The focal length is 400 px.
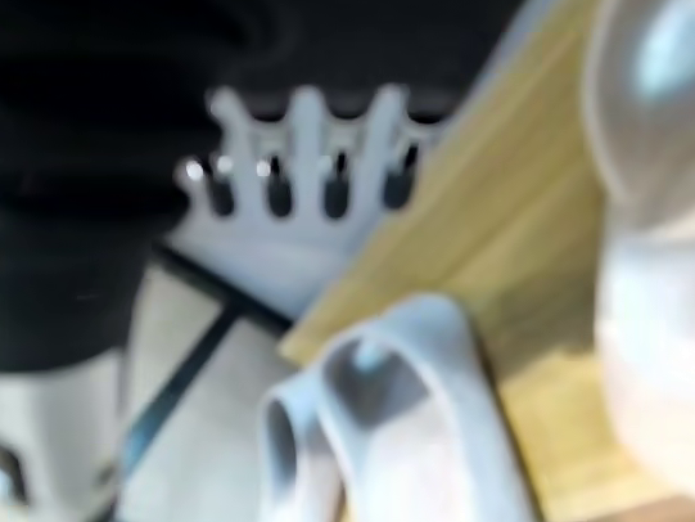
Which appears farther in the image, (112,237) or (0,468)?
(0,468)

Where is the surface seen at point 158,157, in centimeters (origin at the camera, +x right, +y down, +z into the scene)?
(-3.2, -1.8, 6.8)

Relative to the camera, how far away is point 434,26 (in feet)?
0.213

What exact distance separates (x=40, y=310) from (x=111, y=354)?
0.073 feet

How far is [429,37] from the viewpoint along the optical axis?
0.067 m

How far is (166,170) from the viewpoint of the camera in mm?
70

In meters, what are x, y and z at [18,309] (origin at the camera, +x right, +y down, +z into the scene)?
(-0.066, 0.010, 0.077)

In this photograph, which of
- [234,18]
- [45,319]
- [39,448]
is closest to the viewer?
[234,18]

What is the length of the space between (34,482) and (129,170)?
0.113m

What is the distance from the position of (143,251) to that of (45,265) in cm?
1.7

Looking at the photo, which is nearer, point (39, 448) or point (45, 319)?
point (45, 319)

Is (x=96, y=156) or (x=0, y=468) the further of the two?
(x=0, y=468)

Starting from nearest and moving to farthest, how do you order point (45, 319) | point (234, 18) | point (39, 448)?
point (234, 18)
point (45, 319)
point (39, 448)

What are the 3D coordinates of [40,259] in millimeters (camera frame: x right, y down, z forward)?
(-55, 0, 70)

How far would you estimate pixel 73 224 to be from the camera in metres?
0.066

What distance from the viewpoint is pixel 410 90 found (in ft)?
0.262

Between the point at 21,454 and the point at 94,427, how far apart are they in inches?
0.82

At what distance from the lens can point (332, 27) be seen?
0.204ft

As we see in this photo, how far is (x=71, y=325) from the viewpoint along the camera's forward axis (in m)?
0.084

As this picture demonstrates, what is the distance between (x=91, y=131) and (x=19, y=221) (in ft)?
0.070

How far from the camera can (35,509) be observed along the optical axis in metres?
0.128

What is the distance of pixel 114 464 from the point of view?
0.129 m
